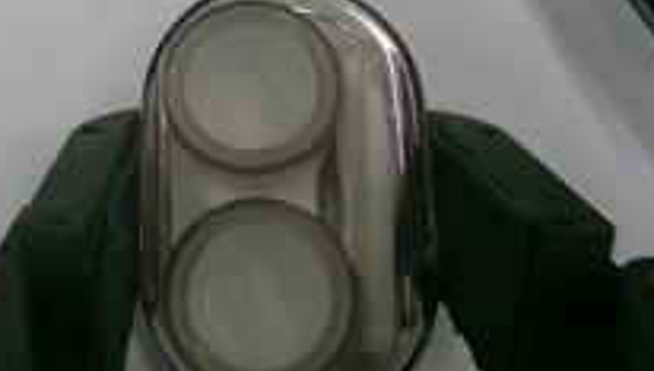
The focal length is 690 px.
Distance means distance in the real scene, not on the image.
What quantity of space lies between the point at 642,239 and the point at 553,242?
0.192 feet

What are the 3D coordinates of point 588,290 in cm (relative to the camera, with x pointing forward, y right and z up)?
(7.3, 2.5, -1.0)

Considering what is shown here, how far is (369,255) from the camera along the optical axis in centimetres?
8.5

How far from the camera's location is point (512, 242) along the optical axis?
7.4 centimetres

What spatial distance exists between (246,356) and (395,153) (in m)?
0.030

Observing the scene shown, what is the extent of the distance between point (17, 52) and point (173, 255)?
57 mm

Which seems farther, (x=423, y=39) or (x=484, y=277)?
(x=423, y=39)

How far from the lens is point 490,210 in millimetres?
78

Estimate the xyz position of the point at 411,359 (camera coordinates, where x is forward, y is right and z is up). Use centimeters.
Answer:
(8.6, 0.9, -2.0)

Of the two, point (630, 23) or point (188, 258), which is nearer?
point (188, 258)

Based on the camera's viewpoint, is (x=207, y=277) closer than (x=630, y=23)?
Yes

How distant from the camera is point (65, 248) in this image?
6.5cm

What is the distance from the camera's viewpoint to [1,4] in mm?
114

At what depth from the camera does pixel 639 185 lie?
0.123 metres

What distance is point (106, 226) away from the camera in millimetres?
69

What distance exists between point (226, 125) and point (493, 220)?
32mm

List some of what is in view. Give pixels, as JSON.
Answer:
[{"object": "small clear oval case", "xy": [280, 204]}]

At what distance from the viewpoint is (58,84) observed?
113 millimetres
